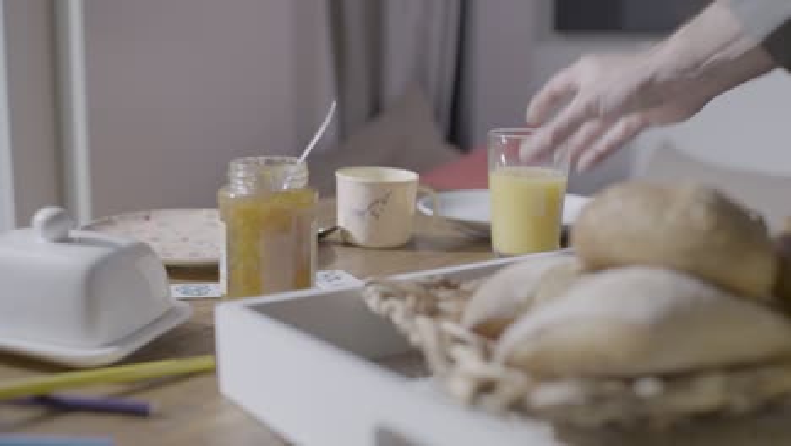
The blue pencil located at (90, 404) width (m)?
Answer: 0.01 m.
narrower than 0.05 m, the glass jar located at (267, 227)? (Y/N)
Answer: N.
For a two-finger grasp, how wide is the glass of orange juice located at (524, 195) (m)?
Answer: 0.07 m.
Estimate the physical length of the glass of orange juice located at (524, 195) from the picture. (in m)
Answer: 0.12 m.
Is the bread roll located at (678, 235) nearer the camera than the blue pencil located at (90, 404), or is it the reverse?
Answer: The bread roll.
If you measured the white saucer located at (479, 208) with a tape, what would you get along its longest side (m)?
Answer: 0.18 m.
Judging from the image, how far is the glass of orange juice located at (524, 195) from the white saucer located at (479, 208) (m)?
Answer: 0.21 m.
